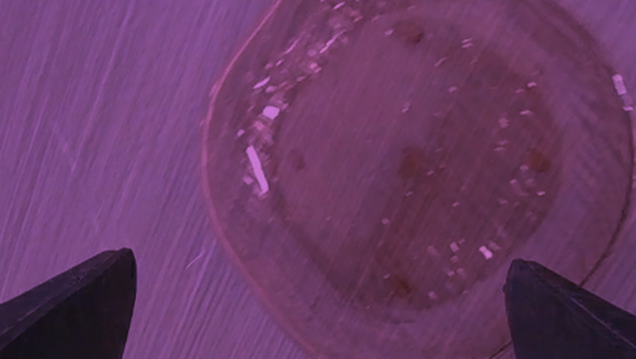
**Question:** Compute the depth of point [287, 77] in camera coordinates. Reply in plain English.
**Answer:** The camera is 25.9 cm from point [287, 77].

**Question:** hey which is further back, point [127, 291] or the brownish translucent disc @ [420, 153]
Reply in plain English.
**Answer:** The brownish translucent disc @ [420, 153], by depth.

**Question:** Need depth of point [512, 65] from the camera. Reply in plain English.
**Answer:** Close to 21.7 cm.

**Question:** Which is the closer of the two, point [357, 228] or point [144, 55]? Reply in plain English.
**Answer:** It's point [357, 228].

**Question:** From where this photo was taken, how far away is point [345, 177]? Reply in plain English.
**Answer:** Maybe 24.7 cm.

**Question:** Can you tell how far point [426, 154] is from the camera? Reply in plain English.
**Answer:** I'd estimate 23.1 cm.

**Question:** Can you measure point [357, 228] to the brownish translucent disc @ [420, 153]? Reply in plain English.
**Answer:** Roughly 3.7 cm.

